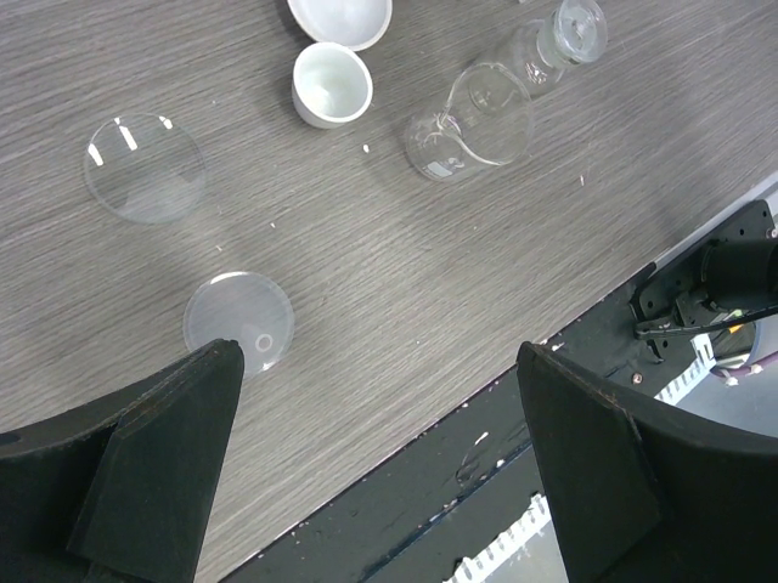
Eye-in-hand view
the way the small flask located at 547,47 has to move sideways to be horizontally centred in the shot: left.
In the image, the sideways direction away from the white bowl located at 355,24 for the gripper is right.
